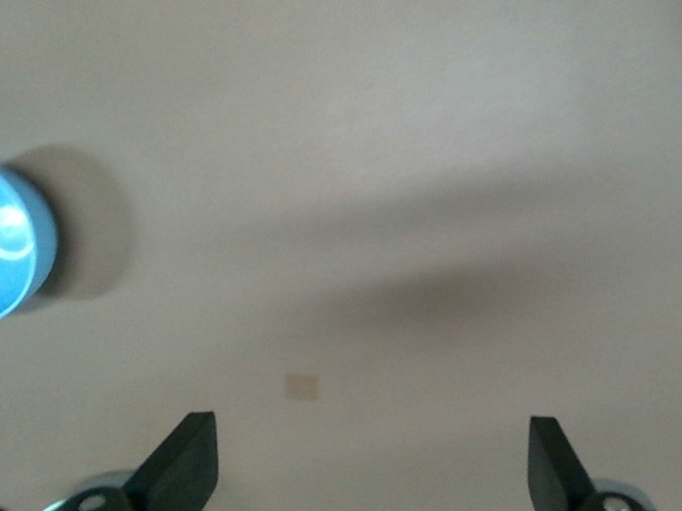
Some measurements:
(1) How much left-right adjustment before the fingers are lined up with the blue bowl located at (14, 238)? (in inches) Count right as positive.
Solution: -12.9
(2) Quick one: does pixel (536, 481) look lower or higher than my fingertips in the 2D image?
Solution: lower
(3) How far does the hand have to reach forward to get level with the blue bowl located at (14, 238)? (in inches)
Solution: 11.6
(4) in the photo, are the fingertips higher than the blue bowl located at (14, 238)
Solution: no
